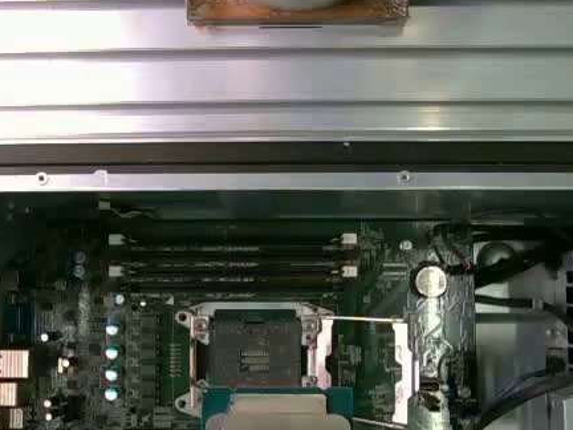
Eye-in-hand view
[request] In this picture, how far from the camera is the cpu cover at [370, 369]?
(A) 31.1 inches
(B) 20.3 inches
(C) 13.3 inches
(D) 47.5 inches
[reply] C
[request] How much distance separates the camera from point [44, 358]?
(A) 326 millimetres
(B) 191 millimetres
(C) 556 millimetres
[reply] A
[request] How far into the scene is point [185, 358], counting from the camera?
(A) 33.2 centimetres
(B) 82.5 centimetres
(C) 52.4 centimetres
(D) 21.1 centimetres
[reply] A
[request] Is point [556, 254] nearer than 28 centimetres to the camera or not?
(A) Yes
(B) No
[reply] B
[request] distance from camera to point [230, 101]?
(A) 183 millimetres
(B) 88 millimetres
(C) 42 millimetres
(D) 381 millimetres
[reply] D
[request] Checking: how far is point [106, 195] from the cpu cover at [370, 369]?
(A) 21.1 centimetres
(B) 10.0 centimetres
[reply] A
